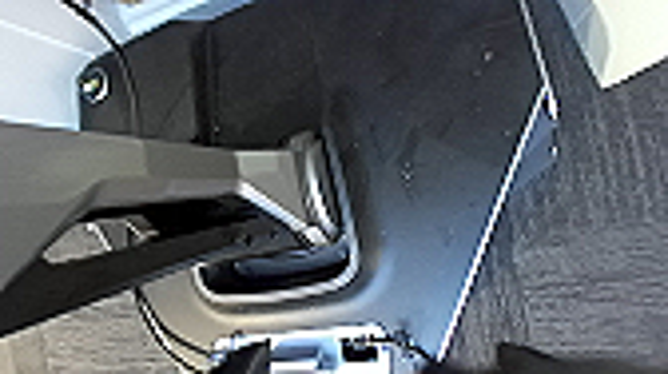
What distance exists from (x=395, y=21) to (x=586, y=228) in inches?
19.26

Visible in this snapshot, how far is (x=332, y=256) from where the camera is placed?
44.6cm

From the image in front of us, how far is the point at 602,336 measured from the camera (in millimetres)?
591

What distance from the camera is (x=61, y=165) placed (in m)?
0.14

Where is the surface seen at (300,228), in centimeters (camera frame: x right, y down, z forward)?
(-2.2, 3.6, 32.2)

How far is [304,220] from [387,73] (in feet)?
0.68

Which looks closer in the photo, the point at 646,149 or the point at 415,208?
the point at 415,208

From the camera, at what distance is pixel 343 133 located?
0.42 meters

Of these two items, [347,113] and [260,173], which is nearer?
[260,173]

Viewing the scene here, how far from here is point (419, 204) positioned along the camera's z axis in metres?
0.38

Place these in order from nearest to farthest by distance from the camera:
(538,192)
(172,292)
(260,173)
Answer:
(260,173)
(172,292)
(538,192)

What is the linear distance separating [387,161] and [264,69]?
234 millimetres

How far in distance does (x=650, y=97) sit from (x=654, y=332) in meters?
0.39

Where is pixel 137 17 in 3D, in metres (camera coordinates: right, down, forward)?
(-0.411, -0.378, 0.759)

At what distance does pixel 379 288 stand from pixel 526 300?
393 mm

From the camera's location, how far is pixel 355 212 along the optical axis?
1.329 feet

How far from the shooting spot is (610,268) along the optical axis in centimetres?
58.6

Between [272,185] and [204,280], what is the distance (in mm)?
217

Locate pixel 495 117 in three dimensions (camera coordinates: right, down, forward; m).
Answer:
(0.181, -0.077, 0.367)

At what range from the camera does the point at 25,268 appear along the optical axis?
0.12 meters

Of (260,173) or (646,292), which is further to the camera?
(646,292)

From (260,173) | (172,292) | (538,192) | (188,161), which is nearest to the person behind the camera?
(188,161)

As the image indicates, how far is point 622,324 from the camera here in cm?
58.2
